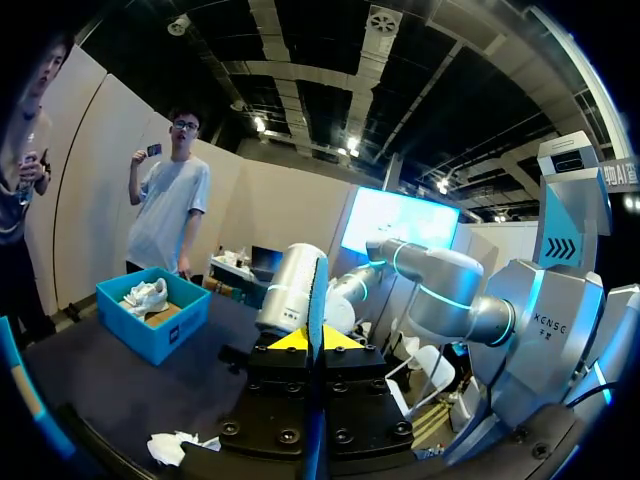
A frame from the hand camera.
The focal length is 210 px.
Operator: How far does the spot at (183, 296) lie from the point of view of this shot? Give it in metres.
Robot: 0.75 m
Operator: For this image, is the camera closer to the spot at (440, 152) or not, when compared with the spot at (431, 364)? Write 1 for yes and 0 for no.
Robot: 0
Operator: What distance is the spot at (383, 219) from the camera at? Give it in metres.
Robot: 1.90 m
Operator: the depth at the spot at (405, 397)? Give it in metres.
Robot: 1.56 m
